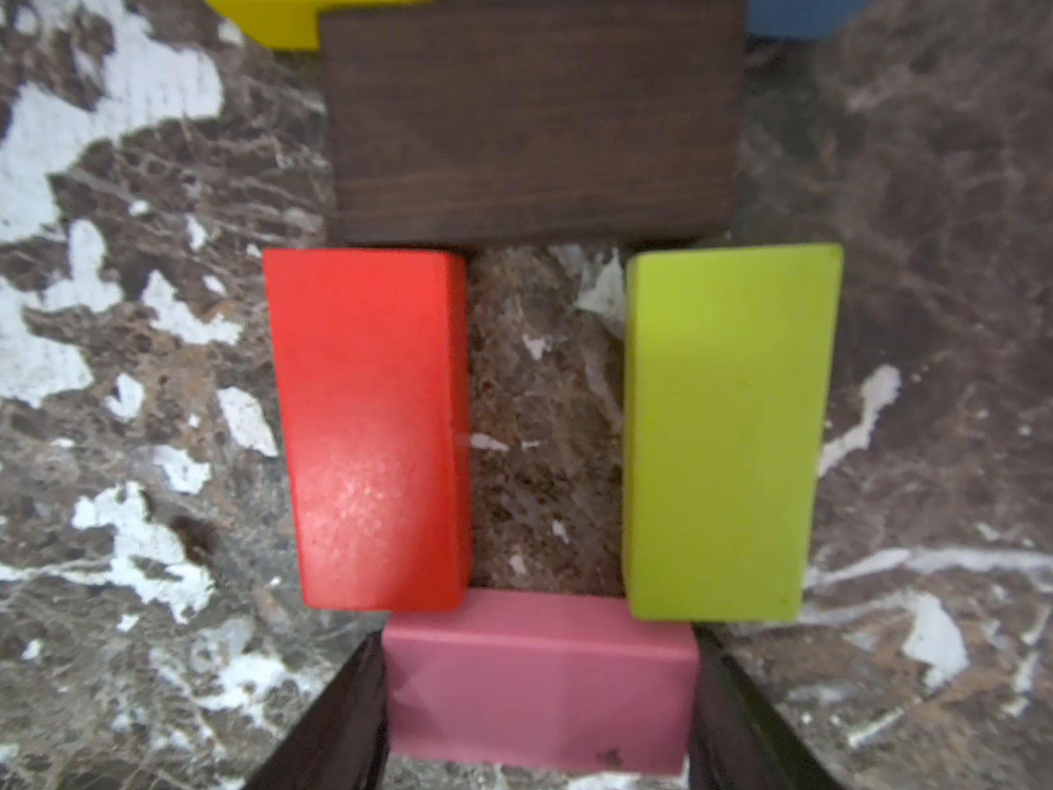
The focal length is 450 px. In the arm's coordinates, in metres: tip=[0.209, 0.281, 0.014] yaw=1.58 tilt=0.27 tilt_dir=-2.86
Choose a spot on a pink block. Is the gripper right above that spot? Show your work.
Pink block: pixel (538, 665)
Where the gripper would land: (538, 657)
Error right in the picture ≈ 0.000 m
Error up in the picture ≈ 0.008 m
Picture right, in the arm's axes = (cos(yaw), sin(yaw)) = (cos(1.58), sin(1.58)) = (-0.009, 1.000)
Picture up, in the arm's axes = (-sin(yaw), cos(yaw)) = (-1.000, -0.009)
Move = error right × picture right + error up × picture up = 0.000 × (-0.009, 1.000) + 0.008 × (-1.000, -0.009) = (-0.008, 0.000) m
Goal = tip + move = (0.209, 0.281) + (-0.008, 0.000) = (0.201, 0.281) m
Length of the move = √((-0.008)² + 0.000²) = 0.008 m
Lined up (within 0.02 m)? 0.008 < 0.02, so yes
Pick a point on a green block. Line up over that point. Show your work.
Green block: pixel (725, 429)
Where the gripper would land: (538, 657)
Error right in the picture ≈ 0.030 m
Error up in the picture ≈ 0.051 m
Picture right, in the arm's axes = (cos(yaw), sin(yaw)) = (cos(1.58), sin(1.58)) = (-0.009, 1.000)
Picture up, in the arm's axes = (-sin(yaw), cos(yaw)) = (-1.000, -0.009)
Move = error right × picture right + error up × picture up = 0.030 × (-0.009, 1.000) + 0.051 × (-1.000, -0.009) = (-0.051, 0.030) m
Goal = tip + move = (0.209, 0.281) + (-0.051, 0.030) = (0.158, 0.311) m
Length of the move = √((-0.051)² + 0.030²) = 0.059 m
Lined up before the move (within 0.02 m)? 0.059 ≥ 0.02, so no
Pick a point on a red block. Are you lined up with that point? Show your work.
Red block: pixel (370, 429)
Where the gripper would land: (538, 657)
Error right in the picture ≈ -0.029 m
Error up in the picture ≈ 0.049 m
Picture right, in the arm's axes = (cos(yaw), sin(yaw)) = (cos(1.58), sin(1.58)) = (-0.009, 1.000)
Picture up, in the arm's axes = (-sin(yaw), cos(yaw)) = (-1.000, -0.009)
Move = error right × picture right + error up × picture up = -0.029 × (-0.009, 1.000) + 0.049 × (-1.000, -0.009) = (-0.049, -0.029) m
Goal = tip + move = (0.209, 0.281) + (-0.049, -0.029) = (0.160, 0.252) m
Length of the move = √((-0.049)² + (-0.029)²) = 0.057 m
Lined up (within 0.02 m)? 0.057 ≥ 0.02, so no
